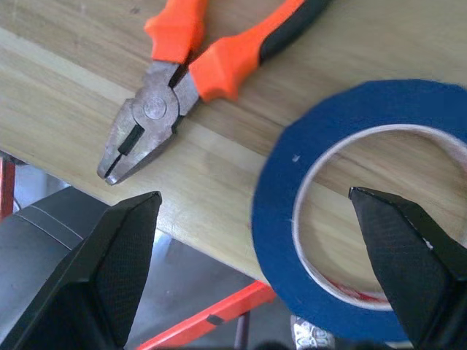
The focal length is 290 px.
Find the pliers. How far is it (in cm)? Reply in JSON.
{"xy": [148, 118], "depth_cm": 12.3}
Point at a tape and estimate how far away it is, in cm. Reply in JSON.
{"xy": [430, 109], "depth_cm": 12.4}
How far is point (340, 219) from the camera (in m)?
0.14
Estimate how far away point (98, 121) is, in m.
0.14
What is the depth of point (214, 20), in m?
0.12
